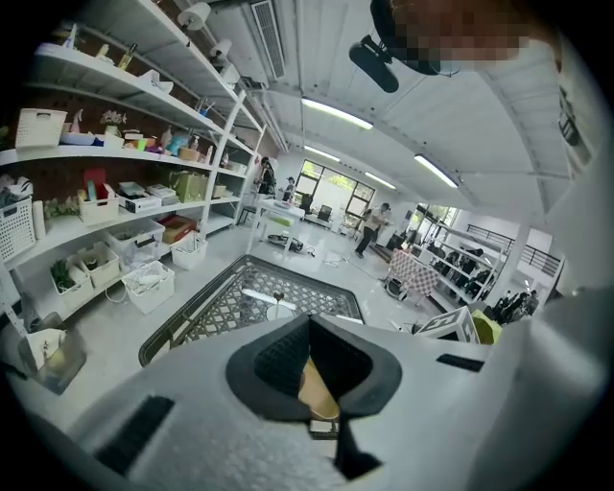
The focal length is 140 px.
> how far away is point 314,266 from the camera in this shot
About 8.1 feet
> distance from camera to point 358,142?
About 10.7 feet
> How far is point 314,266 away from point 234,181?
About 6.9 feet
